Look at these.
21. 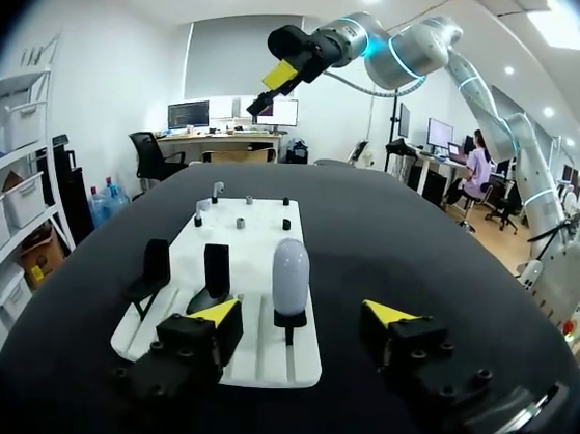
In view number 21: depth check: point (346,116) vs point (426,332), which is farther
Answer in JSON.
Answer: {"answer": "point (346,116)"}
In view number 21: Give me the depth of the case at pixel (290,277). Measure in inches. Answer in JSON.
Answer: {"answer_in": 4.9}
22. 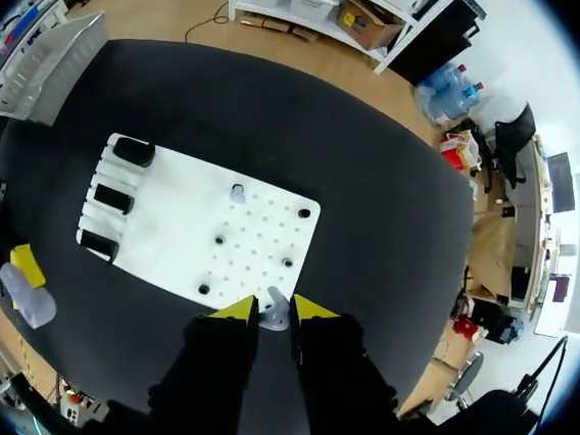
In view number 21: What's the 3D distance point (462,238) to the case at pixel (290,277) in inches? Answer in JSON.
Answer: {"answer_in": 13.5}
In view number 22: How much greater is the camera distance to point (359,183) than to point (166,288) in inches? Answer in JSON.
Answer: {"answer_in": 2.5}
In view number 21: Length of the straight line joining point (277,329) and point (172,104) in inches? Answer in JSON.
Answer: {"answer_in": 115.5}
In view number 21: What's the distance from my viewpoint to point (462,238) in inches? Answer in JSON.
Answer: {"answer_in": 11.6}
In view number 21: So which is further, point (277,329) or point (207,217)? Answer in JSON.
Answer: {"answer": "point (207,217)"}
